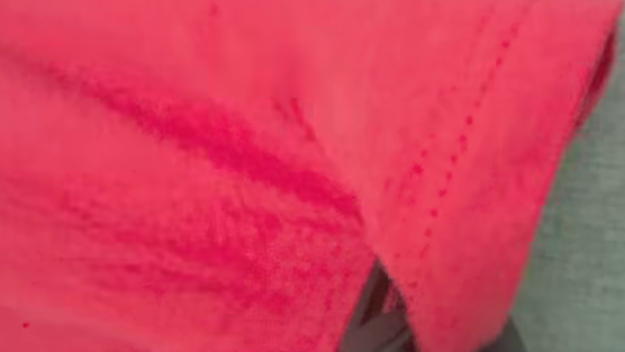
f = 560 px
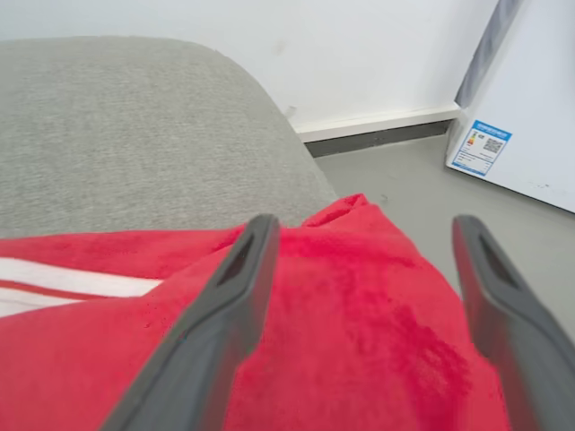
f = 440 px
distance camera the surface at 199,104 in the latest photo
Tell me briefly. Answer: About 31.3 cm from the camera.
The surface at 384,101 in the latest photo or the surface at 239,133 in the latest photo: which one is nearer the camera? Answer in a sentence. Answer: It's the surface at 239,133 in the latest photo.
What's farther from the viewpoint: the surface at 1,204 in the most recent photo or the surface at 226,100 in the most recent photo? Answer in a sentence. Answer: The surface at 226,100 in the most recent photo is further.
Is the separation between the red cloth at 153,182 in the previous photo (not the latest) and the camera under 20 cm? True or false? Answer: True
